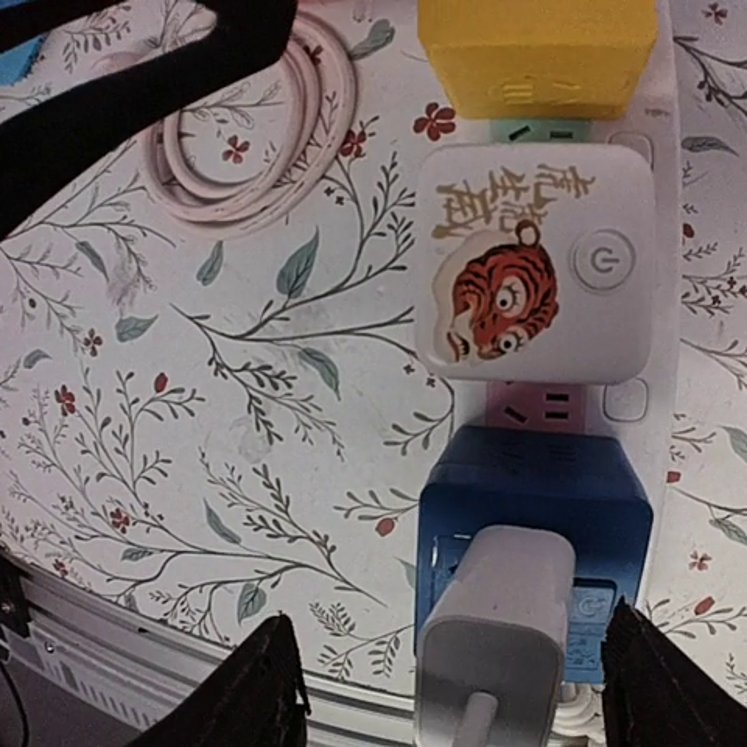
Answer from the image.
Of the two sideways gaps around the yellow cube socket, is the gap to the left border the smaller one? no
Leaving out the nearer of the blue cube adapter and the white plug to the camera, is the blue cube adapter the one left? yes
